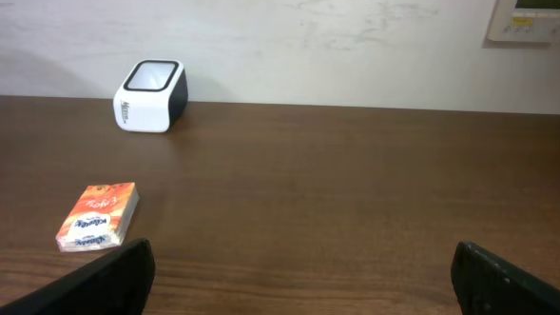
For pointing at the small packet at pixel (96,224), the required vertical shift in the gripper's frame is down.
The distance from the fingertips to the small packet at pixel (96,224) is 0.28 m.
